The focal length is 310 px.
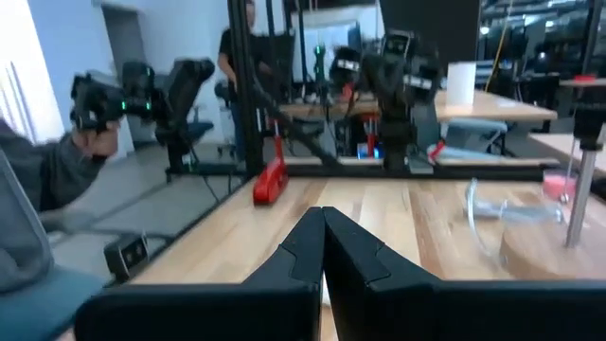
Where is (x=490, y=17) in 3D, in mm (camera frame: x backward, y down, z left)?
(-4176, -2077, -2599)

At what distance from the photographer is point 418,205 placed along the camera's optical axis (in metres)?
0.59

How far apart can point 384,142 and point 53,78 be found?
4.04m

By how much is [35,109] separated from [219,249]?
3.99 meters

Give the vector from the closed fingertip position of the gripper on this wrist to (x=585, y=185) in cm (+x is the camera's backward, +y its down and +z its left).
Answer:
(-23.6, 0.0, -31.2)

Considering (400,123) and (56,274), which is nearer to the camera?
(56,274)

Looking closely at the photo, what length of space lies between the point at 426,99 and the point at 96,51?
456.8cm

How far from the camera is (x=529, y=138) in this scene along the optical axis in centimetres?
102.4

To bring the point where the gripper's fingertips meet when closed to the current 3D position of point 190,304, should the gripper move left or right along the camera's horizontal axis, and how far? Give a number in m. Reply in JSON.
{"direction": "left", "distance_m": 0.023}

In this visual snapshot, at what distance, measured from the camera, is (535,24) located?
4073 mm

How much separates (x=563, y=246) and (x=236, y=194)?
1.892 feet

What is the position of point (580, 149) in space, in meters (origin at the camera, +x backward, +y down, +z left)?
(-0.339, -0.022, -0.312)

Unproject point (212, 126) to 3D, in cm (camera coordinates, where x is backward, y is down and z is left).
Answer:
(-350.4, -48.4, 100.3)

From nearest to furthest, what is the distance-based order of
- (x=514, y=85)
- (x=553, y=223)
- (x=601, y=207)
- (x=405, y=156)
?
(x=553, y=223), (x=601, y=207), (x=405, y=156), (x=514, y=85)

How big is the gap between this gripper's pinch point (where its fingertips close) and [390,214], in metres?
0.48

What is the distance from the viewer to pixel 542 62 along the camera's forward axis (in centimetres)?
412.2

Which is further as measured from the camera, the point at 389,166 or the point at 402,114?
the point at 389,166

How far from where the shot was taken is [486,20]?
4.19 m

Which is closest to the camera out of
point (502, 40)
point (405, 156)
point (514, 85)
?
point (405, 156)

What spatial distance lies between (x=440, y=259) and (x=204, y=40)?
4746 mm

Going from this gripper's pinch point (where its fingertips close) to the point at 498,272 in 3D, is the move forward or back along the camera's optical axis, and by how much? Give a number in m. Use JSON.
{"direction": "forward", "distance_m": 0.271}

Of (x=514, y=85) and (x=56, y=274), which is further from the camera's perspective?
(x=514, y=85)

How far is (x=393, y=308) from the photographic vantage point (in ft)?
0.17

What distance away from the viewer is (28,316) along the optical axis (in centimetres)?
35.5

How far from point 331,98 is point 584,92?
210.0cm

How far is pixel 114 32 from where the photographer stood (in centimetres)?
427.1

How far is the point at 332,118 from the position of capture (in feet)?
7.53
